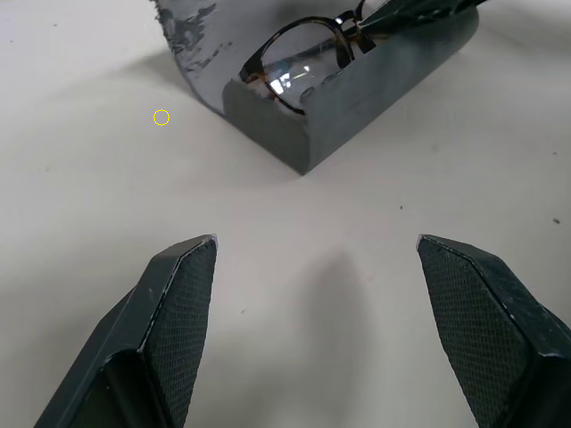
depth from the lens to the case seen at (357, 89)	15.0 centimeters
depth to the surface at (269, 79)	15.6 centimeters
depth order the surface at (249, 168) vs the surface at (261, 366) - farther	the surface at (249, 168)
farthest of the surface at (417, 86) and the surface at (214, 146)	the surface at (417, 86)
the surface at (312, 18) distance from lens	16.2 centimeters
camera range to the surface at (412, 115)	17.6 centimeters
